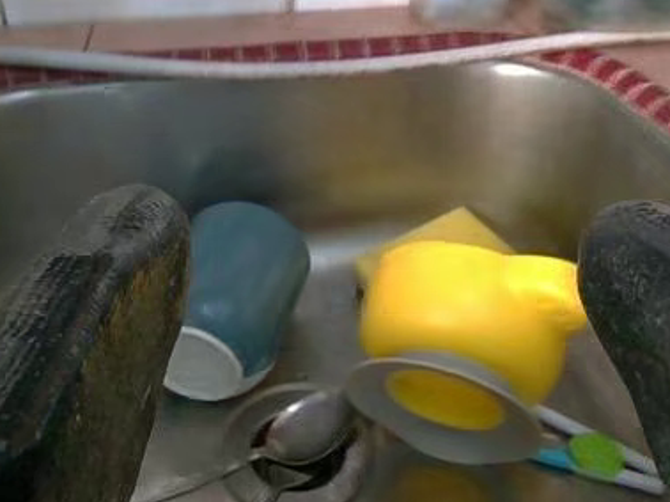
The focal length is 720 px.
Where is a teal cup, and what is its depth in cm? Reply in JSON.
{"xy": [234, 290], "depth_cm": 37.5}
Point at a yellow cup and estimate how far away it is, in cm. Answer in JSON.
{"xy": [465, 314], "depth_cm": 32.6}
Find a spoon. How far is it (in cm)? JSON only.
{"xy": [295, 430], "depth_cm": 37.9}
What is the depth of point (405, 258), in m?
0.350
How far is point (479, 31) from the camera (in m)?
0.458
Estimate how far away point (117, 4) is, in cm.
46.7
